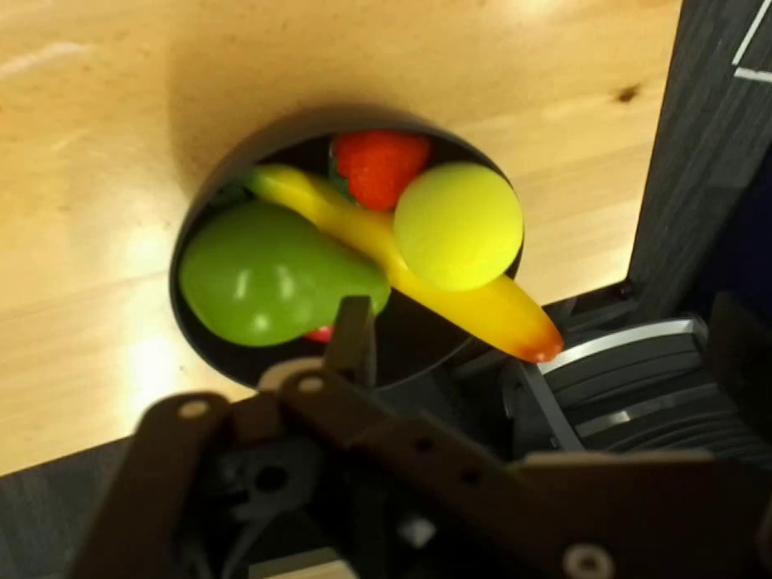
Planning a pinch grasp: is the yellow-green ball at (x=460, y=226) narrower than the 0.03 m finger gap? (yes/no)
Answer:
no
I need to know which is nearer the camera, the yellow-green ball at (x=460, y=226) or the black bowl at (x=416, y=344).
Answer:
yellow-green ball
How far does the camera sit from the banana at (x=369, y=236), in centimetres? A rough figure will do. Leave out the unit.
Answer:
30
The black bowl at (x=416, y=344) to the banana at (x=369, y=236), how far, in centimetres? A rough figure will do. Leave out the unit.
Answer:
7
